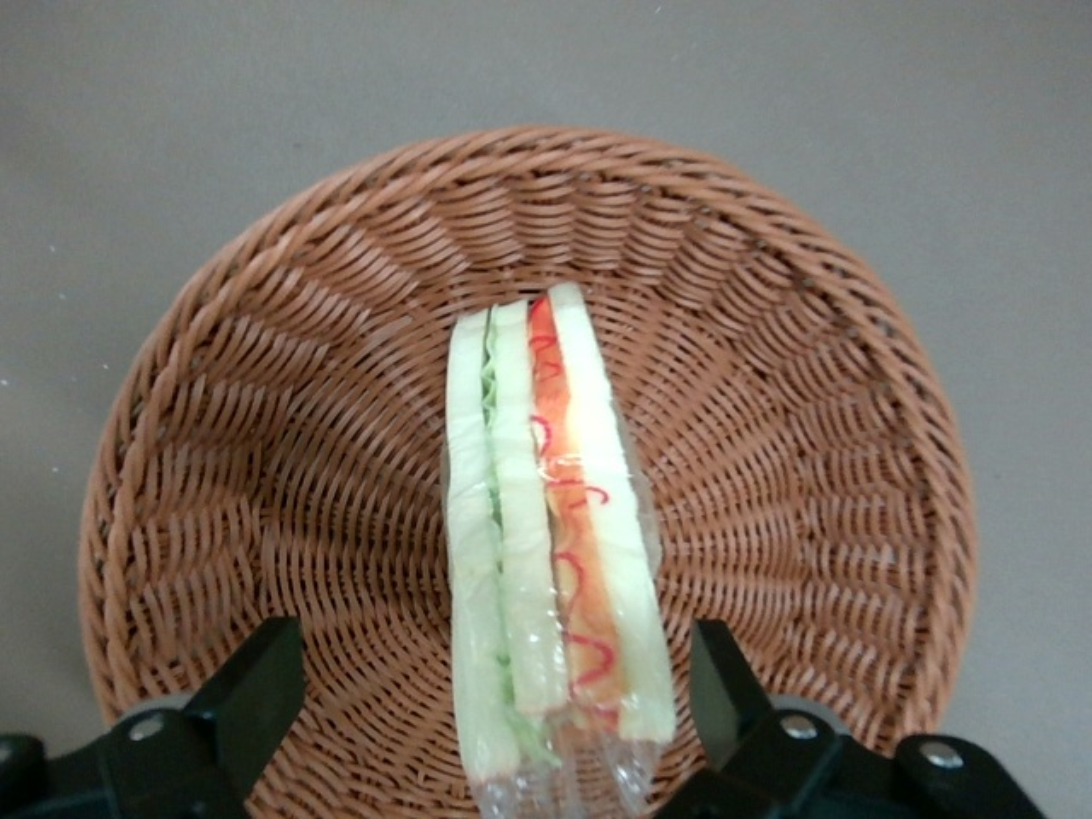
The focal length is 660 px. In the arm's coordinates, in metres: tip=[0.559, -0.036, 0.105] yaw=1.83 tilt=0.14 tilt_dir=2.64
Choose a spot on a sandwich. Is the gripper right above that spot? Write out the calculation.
Sandwich: pixel (546, 546)
Where the gripper would land: (501, 630)
Gap right in the picture: about 0.012 m
Gap up in the picture: about 0.019 m
Picture right, in the arm's axes = (cos(yaw), sin(yaw)) = (cos(1.83), sin(1.83)) = (-0.256, 0.967)
Picture up, in the arm's axes = (-sin(yaw), cos(yaw)) = (-0.967, -0.256)
Move = gap right * picture right + gap up * picture up = 0.012 * (-0.256, 0.967) + 0.019 * (-0.967, -0.256) = (-0.021, 0.007) m
New position = tip + move = (0.559, -0.036) + (-0.021, 0.007) = (0.538, -0.029) m
Length of the move = sqrt((-0.021)^2 + 0.007^2) = 0.022 m
Lined up (within 0.02 m)? 0.022 >= 0.02, so no
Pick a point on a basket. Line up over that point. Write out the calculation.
Basket: pixel (256, 427)
Where the gripper would land: (501, 630)
Gap right in the picture: about -0.084 m
Gap up in the picture: about 0.045 m
Picture right, in the arm's axes = (cos(yaw), sin(yaw)) = (cos(1.83), sin(1.83)) = (-0.256, 0.967)
Picture up, in the arm's axes = (-sin(yaw), cos(yaw)) = (-0.967, -0.256)
Move = gap right * picture right + gap up * picture up = -0.084 * (-0.256, 0.967) + 0.045 * (-0.967, -0.256) = (-0.022, -0.093) m
New position = tip + move = (0.559, -0.036) + (-0.022, -0.093) = (0.537, -0.129) m
Length of the move = sqrt((-0.022)^2 + (-0.093)^2) = 0.096 m
Lined up before the move (within 0.02 m)? 0.096 >= 0.02, so no
